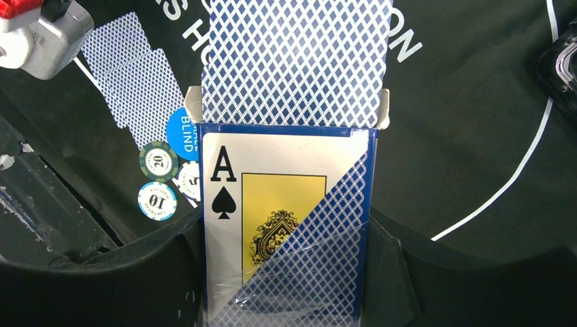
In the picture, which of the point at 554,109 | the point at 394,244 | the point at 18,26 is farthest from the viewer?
the point at 554,109

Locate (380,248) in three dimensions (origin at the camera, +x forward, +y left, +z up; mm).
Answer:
(102, -32, -29)

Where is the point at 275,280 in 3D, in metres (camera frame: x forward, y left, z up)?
(0.114, 0.005, -0.044)

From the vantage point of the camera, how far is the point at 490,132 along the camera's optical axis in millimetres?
250

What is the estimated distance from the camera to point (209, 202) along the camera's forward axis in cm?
11.0

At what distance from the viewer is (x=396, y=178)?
26.6 centimetres

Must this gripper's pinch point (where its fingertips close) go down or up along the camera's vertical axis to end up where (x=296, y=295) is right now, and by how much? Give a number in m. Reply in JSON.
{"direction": "down", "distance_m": 0.031}

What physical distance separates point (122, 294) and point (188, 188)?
0.228m

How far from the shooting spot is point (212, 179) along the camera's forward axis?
0.109 m

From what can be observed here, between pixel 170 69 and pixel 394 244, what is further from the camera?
pixel 170 69

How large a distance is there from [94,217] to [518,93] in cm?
41.8

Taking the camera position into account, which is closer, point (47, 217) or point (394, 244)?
point (394, 244)

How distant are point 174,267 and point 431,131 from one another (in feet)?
0.770

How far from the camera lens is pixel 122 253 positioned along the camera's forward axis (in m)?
0.085

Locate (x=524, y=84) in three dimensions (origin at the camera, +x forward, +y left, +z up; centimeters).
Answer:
(23.9, -19.3, 6.8)

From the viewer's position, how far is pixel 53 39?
0.128 metres

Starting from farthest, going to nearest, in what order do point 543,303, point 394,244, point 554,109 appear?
1. point 554,109
2. point 394,244
3. point 543,303

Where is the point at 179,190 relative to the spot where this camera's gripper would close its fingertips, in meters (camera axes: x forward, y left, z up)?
(0.137, 0.104, -0.004)

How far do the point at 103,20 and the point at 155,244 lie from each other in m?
0.262

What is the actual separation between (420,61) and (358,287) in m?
0.204

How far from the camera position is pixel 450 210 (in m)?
0.268

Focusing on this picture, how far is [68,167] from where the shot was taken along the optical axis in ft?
0.979

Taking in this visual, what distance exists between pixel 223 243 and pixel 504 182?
26.0 cm

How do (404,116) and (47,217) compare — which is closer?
(404,116)

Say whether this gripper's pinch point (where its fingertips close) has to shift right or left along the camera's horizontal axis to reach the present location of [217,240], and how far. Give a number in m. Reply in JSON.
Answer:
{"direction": "left", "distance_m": 0.025}

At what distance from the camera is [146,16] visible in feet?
0.841

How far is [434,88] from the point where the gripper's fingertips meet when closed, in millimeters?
179
